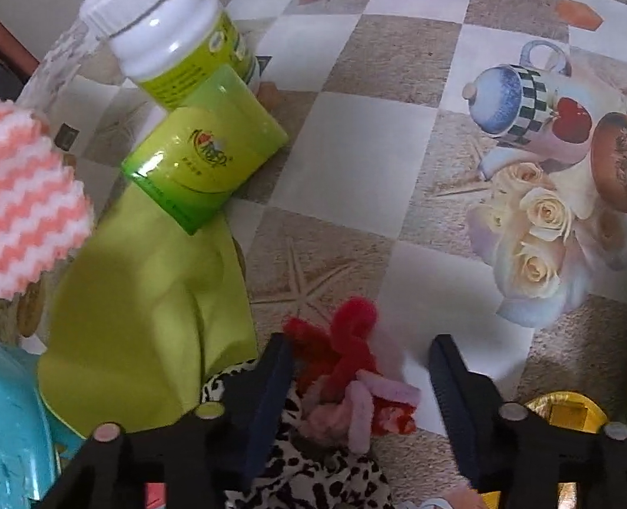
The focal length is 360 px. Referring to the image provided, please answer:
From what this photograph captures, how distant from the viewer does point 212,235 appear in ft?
0.548

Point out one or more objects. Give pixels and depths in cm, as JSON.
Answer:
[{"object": "green label", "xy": [186, 73], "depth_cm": 14.3}, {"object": "leopard-print scrunchie", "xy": [328, 486], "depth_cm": 9.2}, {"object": "green box", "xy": [204, 162], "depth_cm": 14.6}, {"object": "lime-green cloth", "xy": [139, 303], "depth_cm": 17.2}]

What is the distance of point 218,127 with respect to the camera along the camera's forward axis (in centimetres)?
14.2

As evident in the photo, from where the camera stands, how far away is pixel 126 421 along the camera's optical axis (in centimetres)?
11.6

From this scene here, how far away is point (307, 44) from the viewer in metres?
0.189

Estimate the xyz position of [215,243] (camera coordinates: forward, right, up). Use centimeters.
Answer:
(16.5, -4.6, 0.5)

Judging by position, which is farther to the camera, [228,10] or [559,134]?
[228,10]

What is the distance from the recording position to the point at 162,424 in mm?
132

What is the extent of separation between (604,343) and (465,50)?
6.06 inches

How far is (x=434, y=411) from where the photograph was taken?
11.7 cm

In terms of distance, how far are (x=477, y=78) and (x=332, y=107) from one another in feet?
0.239

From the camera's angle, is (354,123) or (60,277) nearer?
(354,123)

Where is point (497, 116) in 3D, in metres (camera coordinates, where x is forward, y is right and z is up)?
(0.138, 0.081, 0.062)

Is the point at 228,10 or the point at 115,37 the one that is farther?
the point at 228,10

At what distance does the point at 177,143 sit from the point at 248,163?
0.109 ft

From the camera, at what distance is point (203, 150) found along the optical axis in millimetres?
144

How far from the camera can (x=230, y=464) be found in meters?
0.065

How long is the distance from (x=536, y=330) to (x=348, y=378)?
0.233 feet
